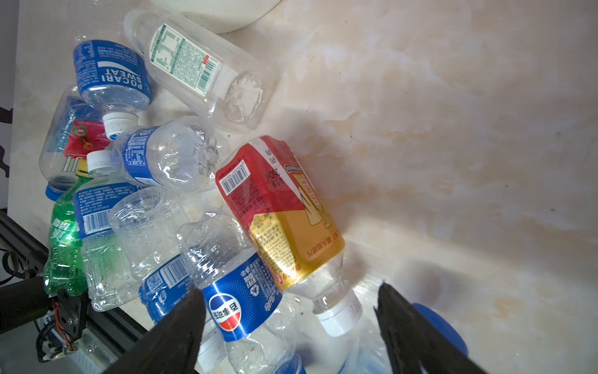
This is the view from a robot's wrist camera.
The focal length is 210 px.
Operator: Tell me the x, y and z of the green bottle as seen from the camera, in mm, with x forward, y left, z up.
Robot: (254, 276, -105)
